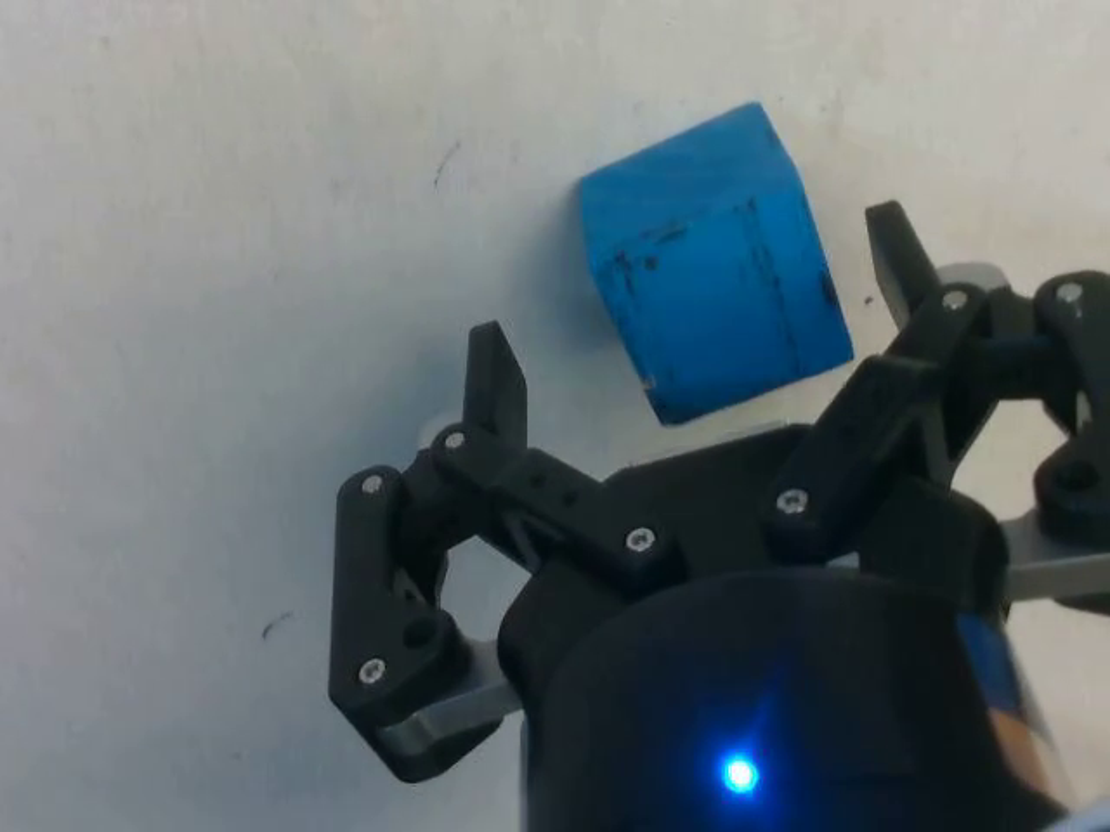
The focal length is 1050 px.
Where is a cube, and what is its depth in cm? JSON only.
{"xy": [711, 259], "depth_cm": 23.1}
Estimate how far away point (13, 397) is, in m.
0.30
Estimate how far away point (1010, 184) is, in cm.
27.8
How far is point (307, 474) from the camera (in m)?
0.32
